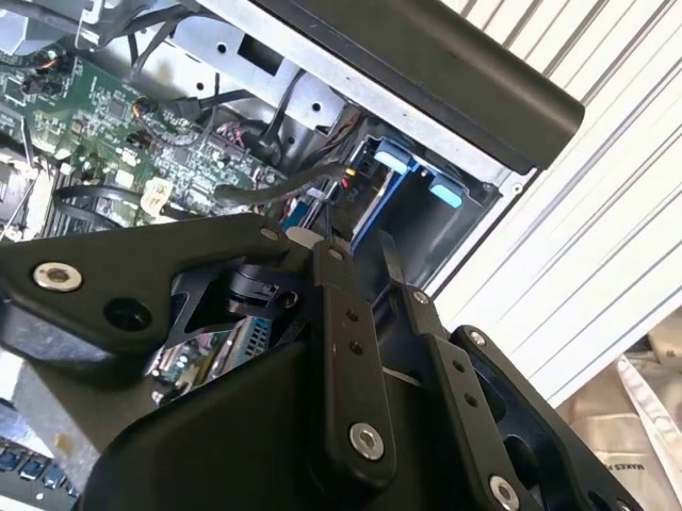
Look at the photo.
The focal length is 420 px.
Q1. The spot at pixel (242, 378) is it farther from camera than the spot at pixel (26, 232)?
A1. no

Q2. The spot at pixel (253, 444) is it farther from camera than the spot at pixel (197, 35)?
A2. no

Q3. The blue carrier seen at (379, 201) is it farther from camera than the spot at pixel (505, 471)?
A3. yes

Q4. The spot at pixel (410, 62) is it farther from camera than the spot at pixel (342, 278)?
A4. yes

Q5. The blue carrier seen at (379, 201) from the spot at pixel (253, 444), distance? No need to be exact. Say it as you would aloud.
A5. one hundred seventy-eight millimetres

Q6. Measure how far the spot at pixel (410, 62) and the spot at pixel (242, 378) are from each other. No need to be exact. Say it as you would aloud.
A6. one hundred forty-five millimetres

